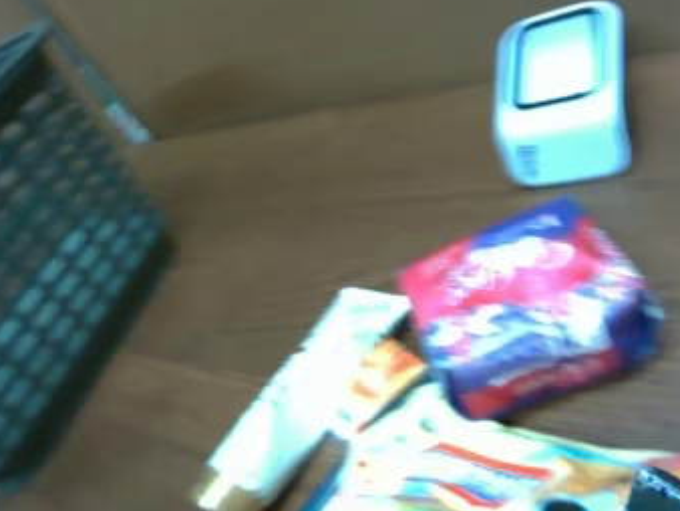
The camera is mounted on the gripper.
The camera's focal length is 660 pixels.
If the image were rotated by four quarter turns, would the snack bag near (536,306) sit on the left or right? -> right
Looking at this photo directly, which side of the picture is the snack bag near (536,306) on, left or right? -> right
